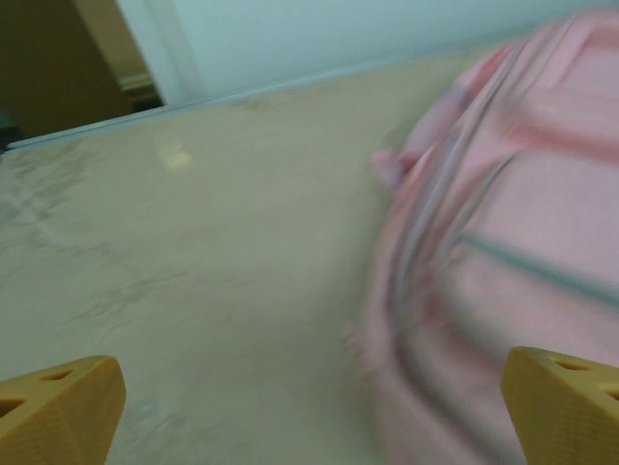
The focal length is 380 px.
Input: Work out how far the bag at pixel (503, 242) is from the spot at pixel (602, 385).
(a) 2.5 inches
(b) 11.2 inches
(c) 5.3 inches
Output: c
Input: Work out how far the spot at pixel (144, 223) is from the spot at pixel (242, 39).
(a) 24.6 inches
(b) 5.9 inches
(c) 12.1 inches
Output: c
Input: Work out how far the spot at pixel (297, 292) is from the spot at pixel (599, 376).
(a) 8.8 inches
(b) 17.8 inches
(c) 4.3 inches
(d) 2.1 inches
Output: a
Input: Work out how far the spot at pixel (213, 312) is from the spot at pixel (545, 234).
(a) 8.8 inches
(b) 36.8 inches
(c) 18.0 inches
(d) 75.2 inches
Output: a
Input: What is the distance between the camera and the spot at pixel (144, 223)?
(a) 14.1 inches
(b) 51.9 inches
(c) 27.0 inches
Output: a
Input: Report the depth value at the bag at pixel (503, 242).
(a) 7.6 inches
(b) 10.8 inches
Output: a
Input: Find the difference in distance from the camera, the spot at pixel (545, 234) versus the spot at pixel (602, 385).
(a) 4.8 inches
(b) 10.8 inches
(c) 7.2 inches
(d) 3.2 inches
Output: a
